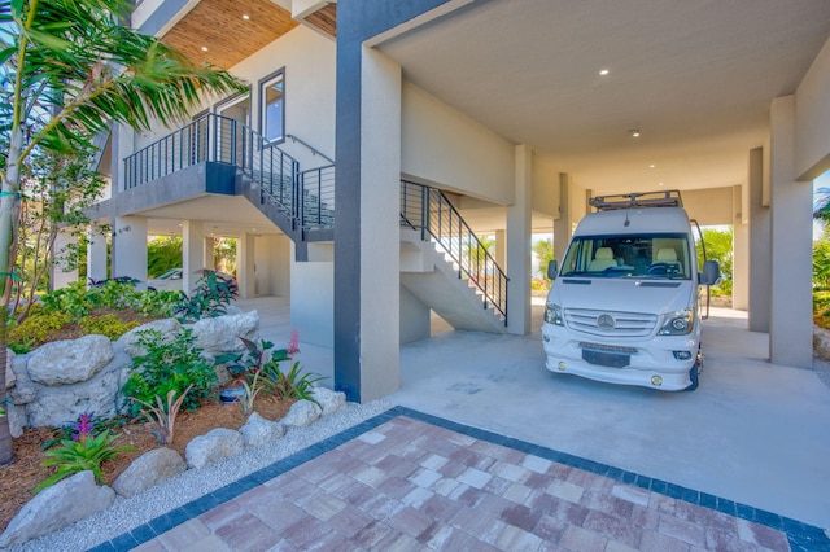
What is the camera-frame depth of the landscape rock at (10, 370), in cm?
331.1
